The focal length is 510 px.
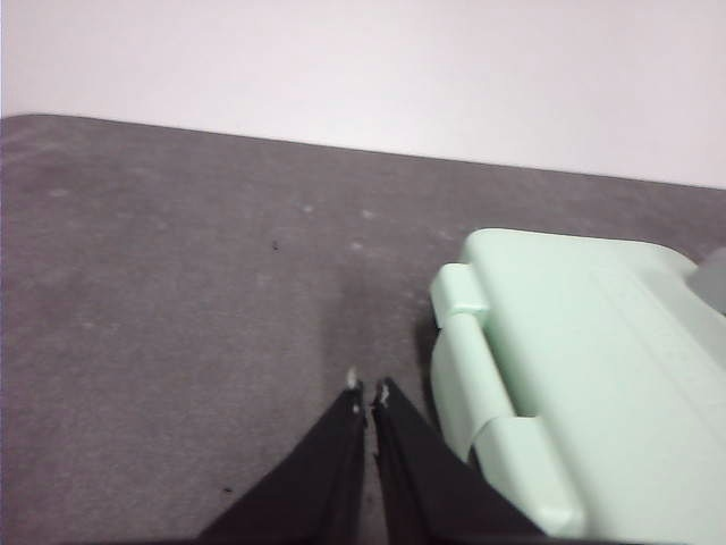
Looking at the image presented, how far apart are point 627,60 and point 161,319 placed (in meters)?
0.651

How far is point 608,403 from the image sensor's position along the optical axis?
8.96 inches

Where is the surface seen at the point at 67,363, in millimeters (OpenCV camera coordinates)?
(-185, 55, 316)

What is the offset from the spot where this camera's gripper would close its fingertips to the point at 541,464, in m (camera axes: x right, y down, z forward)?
(0.066, 0.046, 0.082)

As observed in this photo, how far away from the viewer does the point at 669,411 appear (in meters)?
0.228

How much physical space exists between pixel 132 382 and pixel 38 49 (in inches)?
19.98

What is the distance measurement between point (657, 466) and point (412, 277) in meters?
0.274

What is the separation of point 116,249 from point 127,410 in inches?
6.93

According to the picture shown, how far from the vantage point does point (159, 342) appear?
1.122 ft

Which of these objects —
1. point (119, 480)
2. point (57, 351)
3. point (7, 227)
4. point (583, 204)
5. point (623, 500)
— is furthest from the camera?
point (583, 204)

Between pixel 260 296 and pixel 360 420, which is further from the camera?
pixel 260 296

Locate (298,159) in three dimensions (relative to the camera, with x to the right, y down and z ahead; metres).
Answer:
(-0.091, -0.142, 0.643)

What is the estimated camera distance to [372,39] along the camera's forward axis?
633mm

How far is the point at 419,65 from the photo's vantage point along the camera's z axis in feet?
2.152

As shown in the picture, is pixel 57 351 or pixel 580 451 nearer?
pixel 580 451

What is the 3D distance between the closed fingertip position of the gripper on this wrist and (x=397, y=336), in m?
0.262

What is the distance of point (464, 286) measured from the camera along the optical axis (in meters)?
0.308

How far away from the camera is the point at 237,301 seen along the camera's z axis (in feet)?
1.280

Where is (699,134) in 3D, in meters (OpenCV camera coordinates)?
(0.470, -0.199, 0.742)

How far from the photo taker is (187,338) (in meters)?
0.349

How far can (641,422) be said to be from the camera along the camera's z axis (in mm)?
220

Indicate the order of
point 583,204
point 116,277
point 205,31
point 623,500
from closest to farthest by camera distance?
point 623,500, point 116,277, point 205,31, point 583,204

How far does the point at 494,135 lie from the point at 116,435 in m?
0.604

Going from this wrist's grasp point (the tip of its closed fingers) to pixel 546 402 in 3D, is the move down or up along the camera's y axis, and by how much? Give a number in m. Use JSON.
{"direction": "down", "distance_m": 0.028}

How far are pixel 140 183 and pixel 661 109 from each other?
677mm

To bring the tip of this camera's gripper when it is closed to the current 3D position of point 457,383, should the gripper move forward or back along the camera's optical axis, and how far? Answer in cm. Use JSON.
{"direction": "forward", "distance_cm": 14.0}

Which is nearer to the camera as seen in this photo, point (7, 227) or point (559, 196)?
point (7, 227)
